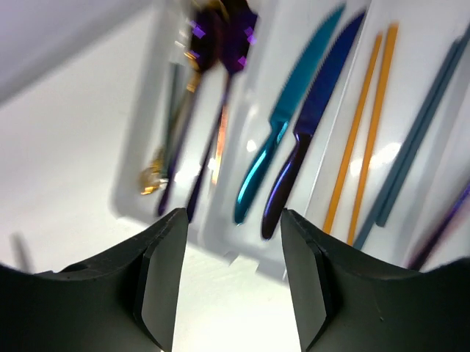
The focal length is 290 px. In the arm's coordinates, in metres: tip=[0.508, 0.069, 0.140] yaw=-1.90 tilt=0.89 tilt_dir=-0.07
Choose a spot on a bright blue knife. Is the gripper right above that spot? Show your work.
Bright blue knife: at (294, 103)
Going straight down, the gripper lands at: (276, 196)
Gap right in the picture ≈ 0.018 m
Gap up in the picture ≈ 0.084 m
Picture right, in the arm's axes = (cos(yaw), sin(yaw)) = (cos(-1.90), sin(-1.90)) = (-0.323, -0.946)
Picture up, in the arm's axes = (-sin(yaw), cos(yaw)) = (0.946, -0.323)
Move = gap right × picture right + gap up × picture up = 0.018 × (-0.323, -0.946) + 0.084 × (0.946, -0.323) = (0.074, -0.044) m
New position = tip + move = (0.508, 0.069) + (0.074, -0.044) = (0.582, 0.025) m
Length of the move = √(0.074² + (-0.044)²) = 0.086 m
Lined up (within 0.02 m)? 0.086 ≥ 0.02, so no
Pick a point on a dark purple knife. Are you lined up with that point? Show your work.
Dark purple knife: at (312, 118)
Going straight down, the gripper lands at: (276, 196)
Gap right in the picture ≈ 0.033 m
Gap up in the picture ≈ 0.070 m
Picture right, in the arm's axes = (cos(yaw), sin(yaw)) = (cos(-1.90), sin(-1.90)) = (-0.323, -0.946)
Picture up, in the arm's axes = (-sin(yaw), cos(yaw)) = (0.946, -0.323)
Move = gap right × picture right + gap up × picture up = 0.033 × (-0.323, -0.946) + 0.070 × (0.946, -0.323) = (0.056, -0.054) m
New position = tip + move = (0.508, 0.069) + (0.056, -0.054) = (0.564, 0.015) m
Length of the move = √(0.056² + (-0.054)²) = 0.078 m
Lined up (within 0.02 m)? 0.078 ≥ 0.02, so no
